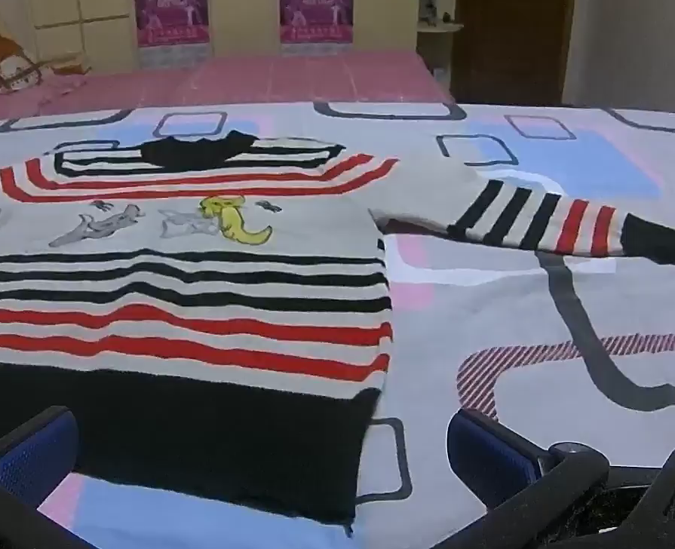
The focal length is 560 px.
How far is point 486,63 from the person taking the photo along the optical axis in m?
3.407

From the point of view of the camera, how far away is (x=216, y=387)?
37.2 cm

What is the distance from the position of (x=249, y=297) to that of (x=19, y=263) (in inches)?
9.62

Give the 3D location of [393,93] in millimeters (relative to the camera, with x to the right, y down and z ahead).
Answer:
(198, -609, 1841)

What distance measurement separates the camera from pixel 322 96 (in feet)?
5.832

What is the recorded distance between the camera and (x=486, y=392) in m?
0.385

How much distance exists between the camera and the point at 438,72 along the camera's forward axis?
3297 millimetres

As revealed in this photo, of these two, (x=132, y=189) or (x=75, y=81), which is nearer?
(x=132, y=189)

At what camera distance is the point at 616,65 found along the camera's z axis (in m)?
3.034

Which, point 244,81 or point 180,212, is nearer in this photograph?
point 180,212

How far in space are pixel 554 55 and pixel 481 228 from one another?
11.341 ft

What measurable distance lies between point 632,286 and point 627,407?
0.174 meters

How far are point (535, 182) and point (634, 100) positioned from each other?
2831mm

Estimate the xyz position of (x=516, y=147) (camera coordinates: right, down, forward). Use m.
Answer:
(0.271, -0.188, 0.803)

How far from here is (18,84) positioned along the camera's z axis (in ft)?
6.522

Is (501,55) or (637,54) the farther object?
(501,55)

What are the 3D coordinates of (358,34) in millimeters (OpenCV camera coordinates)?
(139, -1287, 2845)

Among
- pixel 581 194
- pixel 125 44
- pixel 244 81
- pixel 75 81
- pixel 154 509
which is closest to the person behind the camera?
pixel 154 509

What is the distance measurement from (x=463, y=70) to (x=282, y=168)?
10.136 ft

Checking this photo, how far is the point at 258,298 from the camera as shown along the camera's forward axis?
1.519 feet

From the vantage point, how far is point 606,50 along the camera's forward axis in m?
3.111

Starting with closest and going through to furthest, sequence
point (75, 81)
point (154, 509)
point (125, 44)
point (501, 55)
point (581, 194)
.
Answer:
1. point (154, 509)
2. point (581, 194)
3. point (75, 81)
4. point (125, 44)
5. point (501, 55)

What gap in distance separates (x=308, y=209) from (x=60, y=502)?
402mm
